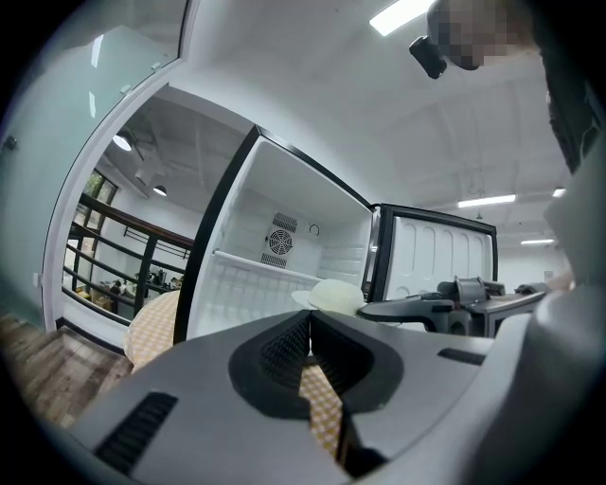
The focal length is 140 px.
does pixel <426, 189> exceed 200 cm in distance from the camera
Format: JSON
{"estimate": true}
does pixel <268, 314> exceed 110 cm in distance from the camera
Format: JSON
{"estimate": false}
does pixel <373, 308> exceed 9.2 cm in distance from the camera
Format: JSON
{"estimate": true}
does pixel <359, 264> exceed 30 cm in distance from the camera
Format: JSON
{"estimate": true}
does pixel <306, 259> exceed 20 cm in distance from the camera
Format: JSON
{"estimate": true}
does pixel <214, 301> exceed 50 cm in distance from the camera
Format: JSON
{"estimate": false}
